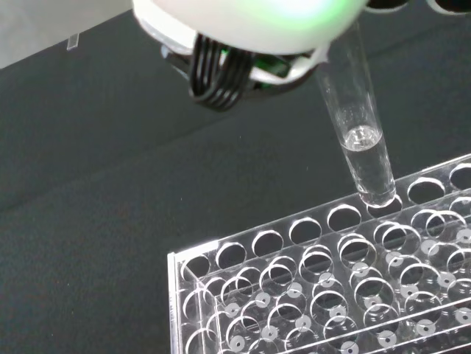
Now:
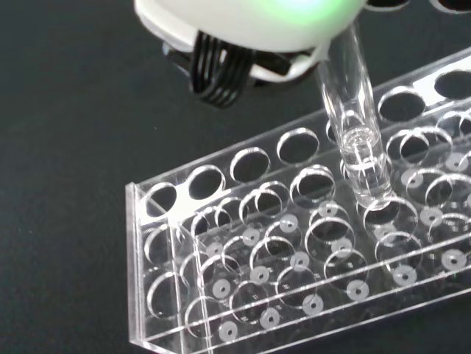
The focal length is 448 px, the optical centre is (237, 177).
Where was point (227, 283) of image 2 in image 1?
[242, 339]
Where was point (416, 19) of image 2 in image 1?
[399, 125]
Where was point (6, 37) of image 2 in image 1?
[47, 108]
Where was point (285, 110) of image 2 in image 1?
[291, 193]
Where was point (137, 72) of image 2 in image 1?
[166, 150]
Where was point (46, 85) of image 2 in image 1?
[84, 156]
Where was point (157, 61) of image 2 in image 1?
[183, 142]
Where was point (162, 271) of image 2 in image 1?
[194, 326]
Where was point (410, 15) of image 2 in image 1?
[394, 121]
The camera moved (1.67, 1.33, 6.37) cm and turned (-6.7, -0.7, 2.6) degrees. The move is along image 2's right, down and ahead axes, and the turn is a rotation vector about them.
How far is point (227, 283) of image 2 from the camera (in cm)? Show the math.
In image 1: (242, 339)
Lens distortion: small
Corrected for the turn = (242, 339) rotated by (6.7, 0.7, -2.6) degrees = (253, 281)
Parallax in x = 253 - 227 = 26 px
Pixels from centre = 253 - 237 = 16 px
Depth = (focal length * move right - pixels from centre * move ahead) / parallax = (448 * 1.67 - 16 * 6.37) / 26 = (748.16 - 101.92) / 26 = 646.24 / 26 = 24.9 cm
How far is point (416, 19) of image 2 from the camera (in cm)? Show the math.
In image 1: (399, 125)
Lens distortion: small
Corrected for the turn = (399, 125) rotated by (6.7, 0.7, -2.6) degrees = (405, 63)
Parallax in y = 63 - 19 = 44 px
Pixels from centre = 63 - 177 = -114 px
Depth = (focal length * move down - pixels from centre * move ahead) / parallax = (448 * 1.33 - (-114) * 6.37) / 44 = (595.84 - (-726.18)) / 44 = 1322.02 / 44 = 30.0 cm
